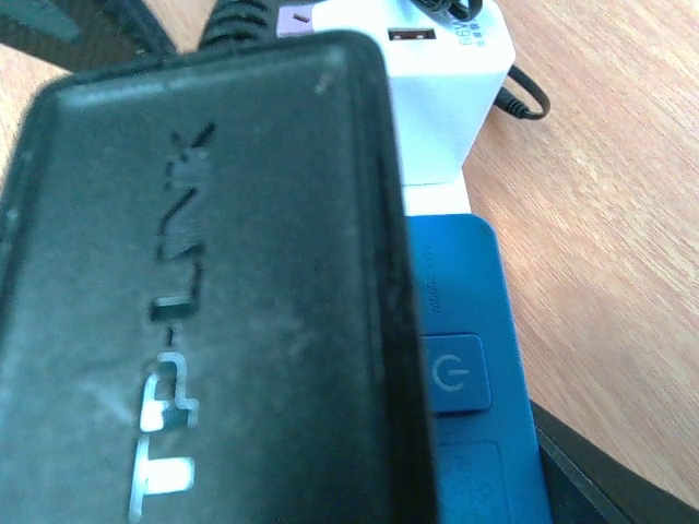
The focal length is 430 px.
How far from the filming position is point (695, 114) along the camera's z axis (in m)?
0.200

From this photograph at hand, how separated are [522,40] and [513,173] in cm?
8.4

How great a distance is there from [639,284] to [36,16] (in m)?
0.201

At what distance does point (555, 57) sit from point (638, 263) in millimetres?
115

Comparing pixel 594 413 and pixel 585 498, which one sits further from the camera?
pixel 594 413

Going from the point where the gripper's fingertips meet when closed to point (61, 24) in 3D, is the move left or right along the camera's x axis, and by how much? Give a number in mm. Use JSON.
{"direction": "left", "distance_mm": 51}

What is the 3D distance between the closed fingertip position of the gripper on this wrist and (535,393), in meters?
0.089

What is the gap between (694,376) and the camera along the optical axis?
0.154 m

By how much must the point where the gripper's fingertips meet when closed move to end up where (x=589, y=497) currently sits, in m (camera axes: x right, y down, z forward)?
(0.029, -0.004, -0.043)

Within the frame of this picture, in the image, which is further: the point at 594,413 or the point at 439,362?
the point at 594,413

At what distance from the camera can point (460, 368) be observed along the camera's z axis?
68 millimetres

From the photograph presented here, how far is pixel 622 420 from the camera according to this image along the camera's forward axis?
14.8 cm

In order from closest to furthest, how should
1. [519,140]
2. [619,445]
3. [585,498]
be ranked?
[585,498] → [619,445] → [519,140]

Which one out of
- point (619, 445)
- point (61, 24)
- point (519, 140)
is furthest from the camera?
point (519, 140)

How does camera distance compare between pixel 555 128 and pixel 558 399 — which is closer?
pixel 558 399

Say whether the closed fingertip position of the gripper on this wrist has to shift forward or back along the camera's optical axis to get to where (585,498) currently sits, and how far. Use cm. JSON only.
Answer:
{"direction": "back", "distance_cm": 4.4}

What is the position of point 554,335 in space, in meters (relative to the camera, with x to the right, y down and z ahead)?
(0.078, 0.029, 0.161)

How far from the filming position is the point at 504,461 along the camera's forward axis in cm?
6.1

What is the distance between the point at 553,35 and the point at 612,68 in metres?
0.034

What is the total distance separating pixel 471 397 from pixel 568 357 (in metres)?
0.112

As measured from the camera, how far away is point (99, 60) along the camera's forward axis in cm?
7.9

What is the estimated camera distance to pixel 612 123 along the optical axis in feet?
0.653

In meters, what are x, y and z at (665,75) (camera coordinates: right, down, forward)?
(0.158, -0.091, 0.210)

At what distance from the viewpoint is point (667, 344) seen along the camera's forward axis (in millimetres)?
158

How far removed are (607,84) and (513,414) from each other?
207 millimetres

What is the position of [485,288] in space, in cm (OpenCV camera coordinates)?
(2.4, 0.5, 7.4)

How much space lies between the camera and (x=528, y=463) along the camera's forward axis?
62 millimetres
